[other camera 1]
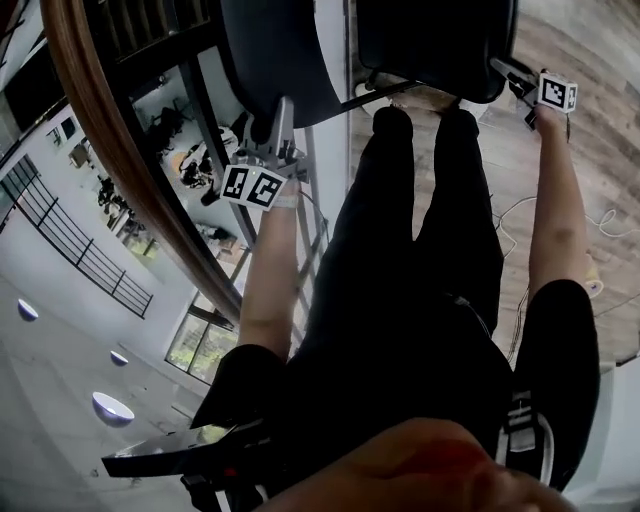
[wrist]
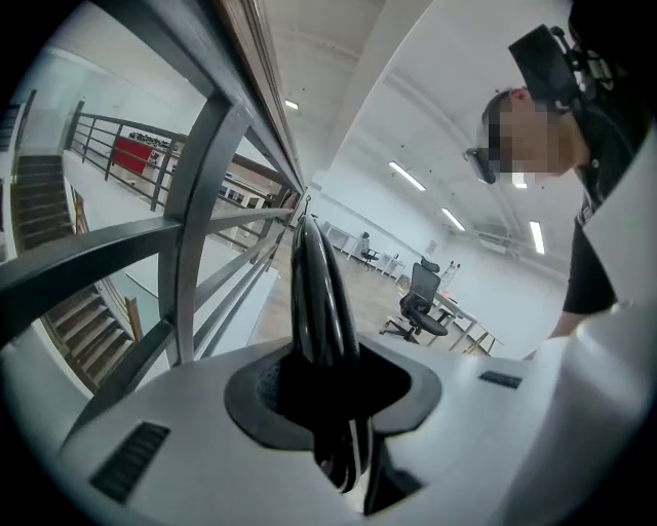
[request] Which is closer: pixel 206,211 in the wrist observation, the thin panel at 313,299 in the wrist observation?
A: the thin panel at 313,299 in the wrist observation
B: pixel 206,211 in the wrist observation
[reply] A
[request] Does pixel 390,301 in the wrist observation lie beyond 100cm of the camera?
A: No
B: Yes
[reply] B
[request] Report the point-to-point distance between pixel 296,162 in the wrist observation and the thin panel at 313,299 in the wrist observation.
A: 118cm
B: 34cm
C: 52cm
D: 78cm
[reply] C
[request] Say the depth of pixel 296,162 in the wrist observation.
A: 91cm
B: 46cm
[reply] B
